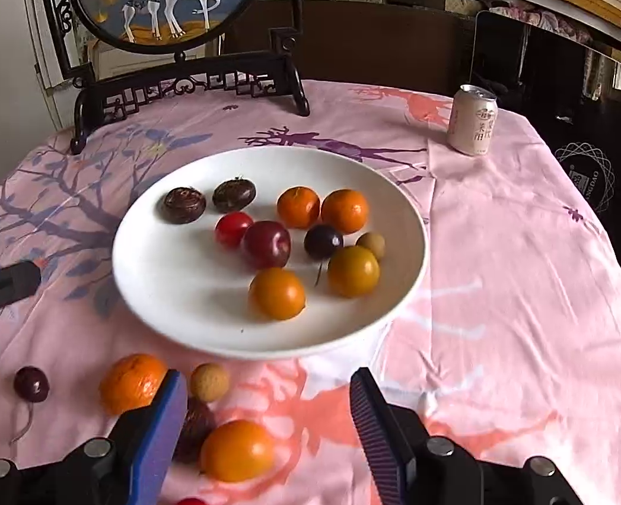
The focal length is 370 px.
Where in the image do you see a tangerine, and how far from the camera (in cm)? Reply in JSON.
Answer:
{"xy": [133, 383], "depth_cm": 18.3}

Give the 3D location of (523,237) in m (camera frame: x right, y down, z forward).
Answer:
(0.223, -0.020, 0.335)

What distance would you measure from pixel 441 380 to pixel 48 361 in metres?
0.293

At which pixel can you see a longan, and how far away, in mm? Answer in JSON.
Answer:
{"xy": [210, 381], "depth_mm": 204}

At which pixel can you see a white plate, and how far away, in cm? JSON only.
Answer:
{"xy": [169, 305], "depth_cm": 25.5}

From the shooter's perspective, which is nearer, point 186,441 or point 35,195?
point 186,441

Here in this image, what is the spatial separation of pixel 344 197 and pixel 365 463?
0.667 feet

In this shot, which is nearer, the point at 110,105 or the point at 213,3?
the point at 213,3

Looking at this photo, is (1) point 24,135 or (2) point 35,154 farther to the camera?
(1) point 24,135

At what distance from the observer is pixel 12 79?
3.083 feet

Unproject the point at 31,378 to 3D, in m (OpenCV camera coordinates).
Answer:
(-0.192, 0.084, 0.188)

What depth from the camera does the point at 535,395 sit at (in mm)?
211

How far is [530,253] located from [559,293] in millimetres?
54

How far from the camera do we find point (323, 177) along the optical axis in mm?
371

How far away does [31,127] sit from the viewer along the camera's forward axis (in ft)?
3.593

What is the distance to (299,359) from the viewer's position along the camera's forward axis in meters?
0.237

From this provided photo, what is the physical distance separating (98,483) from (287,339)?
0.186m

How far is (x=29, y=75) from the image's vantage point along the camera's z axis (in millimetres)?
1012

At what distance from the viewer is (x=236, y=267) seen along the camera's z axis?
0.956ft

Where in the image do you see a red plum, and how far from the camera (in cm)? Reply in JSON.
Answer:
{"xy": [267, 244], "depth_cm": 26.5}

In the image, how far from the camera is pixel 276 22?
1.090 m
